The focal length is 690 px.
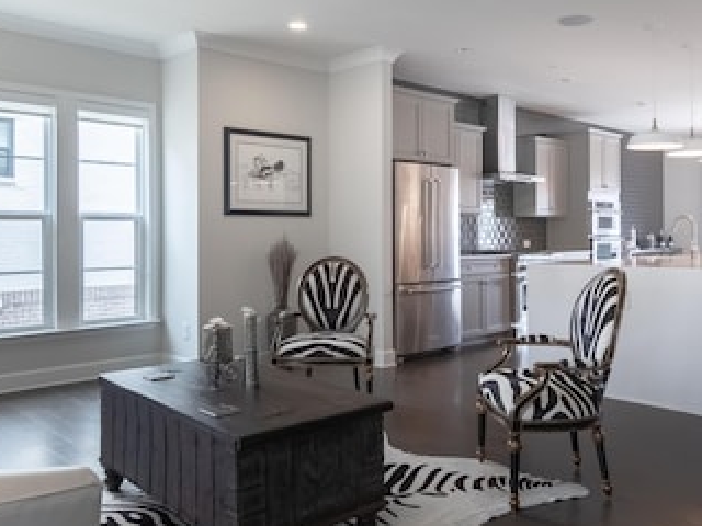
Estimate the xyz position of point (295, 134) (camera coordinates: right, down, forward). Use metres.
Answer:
(-0.49, -1.16, 6.27)

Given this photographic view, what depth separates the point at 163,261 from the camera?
6.13 m

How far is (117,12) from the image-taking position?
201 inches

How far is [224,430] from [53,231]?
3795mm

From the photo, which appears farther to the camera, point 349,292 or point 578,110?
point 578,110

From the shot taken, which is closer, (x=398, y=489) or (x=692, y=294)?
(x=398, y=489)

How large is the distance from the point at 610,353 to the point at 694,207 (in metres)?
8.93

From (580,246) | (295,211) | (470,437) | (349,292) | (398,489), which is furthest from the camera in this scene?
(580,246)

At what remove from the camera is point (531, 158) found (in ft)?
27.8

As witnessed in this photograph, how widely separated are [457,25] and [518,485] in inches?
141

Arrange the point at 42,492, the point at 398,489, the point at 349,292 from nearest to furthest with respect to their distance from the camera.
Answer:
the point at 42,492, the point at 398,489, the point at 349,292

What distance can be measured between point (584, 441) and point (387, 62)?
11.9 ft

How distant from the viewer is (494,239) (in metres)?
8.43

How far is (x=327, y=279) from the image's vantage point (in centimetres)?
524

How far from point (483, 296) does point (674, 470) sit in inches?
169

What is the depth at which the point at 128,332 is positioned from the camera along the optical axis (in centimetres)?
598

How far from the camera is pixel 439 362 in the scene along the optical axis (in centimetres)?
644

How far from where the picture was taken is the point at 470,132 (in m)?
7.57

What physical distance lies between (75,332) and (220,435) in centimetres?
374

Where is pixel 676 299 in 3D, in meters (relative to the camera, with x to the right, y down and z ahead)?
(2.19, 0.24, 4.51)

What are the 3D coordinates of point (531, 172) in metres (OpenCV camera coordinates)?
(2.27, -1.13, 8.46)

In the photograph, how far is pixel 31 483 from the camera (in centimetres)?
143

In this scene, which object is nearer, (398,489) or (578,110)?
(398,489)
